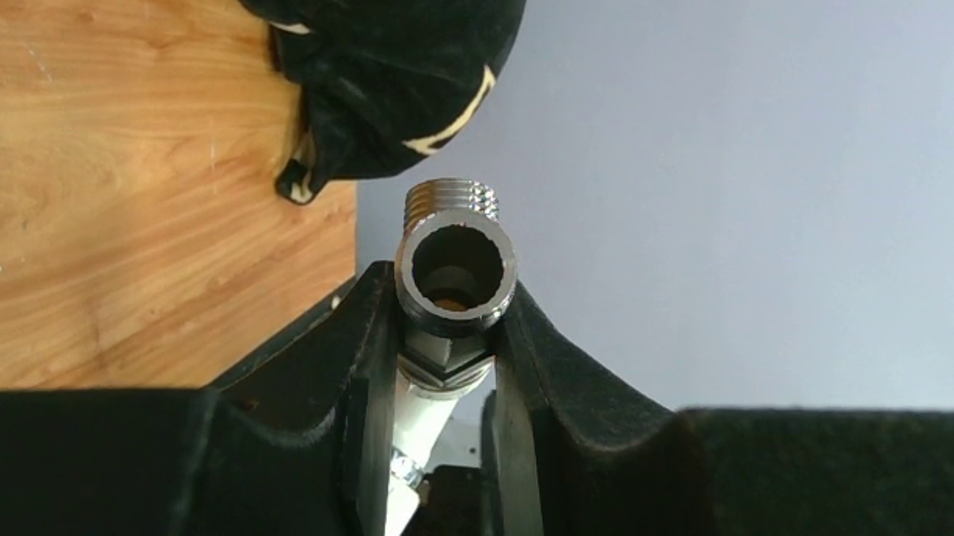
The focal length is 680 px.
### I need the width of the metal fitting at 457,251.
2.1 centimeters or so.

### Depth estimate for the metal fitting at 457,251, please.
13.2 centimeters.

